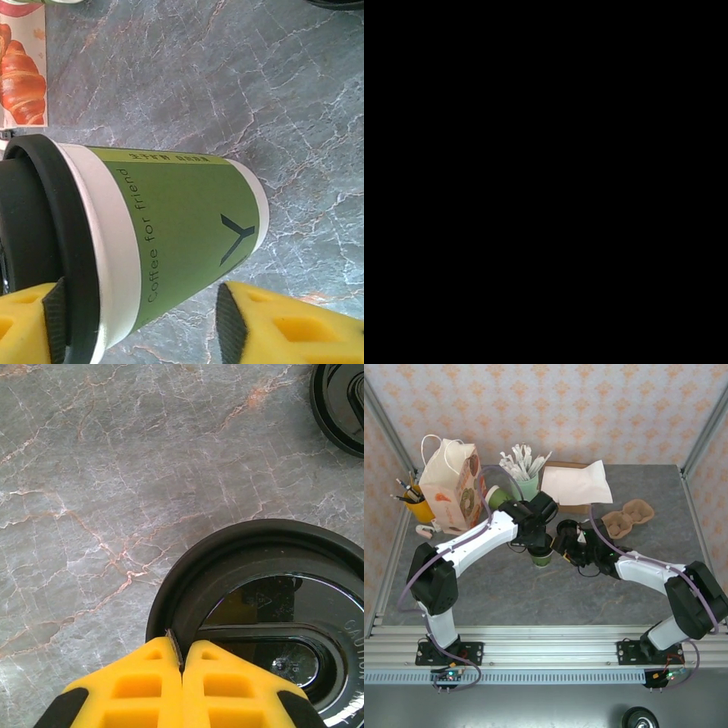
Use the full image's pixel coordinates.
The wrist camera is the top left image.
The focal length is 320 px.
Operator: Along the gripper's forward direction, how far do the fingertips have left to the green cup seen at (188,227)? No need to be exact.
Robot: 0.03 meters
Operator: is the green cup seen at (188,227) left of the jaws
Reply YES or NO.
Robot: NO
